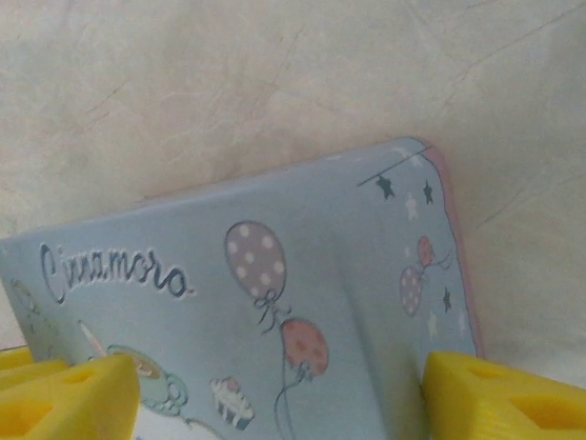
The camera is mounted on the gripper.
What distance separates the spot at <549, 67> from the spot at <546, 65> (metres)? My estimate is 0.001 metres.
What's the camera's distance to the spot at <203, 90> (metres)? Roughly 0.175 metres from the viewpoint.
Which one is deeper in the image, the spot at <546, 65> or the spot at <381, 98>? It would be the spot at <381, 98>.
